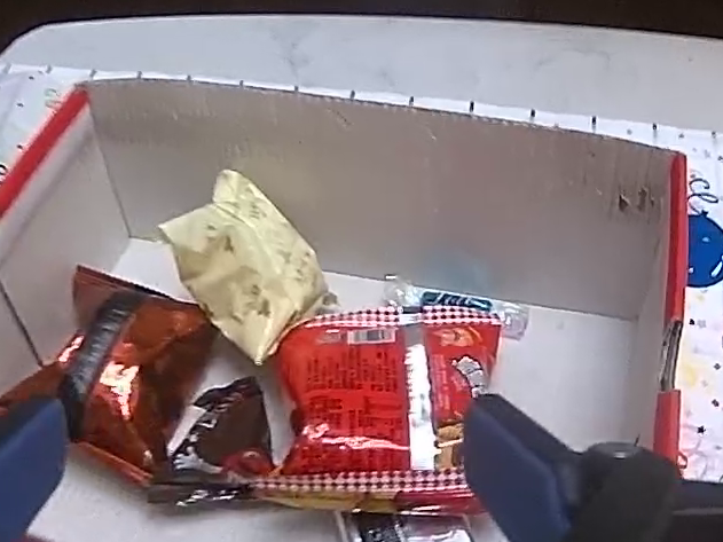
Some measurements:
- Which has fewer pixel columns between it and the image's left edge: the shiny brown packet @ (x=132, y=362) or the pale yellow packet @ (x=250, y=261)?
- the shiny brown packet
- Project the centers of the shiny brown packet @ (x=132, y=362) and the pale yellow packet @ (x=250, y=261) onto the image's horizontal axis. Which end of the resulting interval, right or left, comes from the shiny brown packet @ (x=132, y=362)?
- left
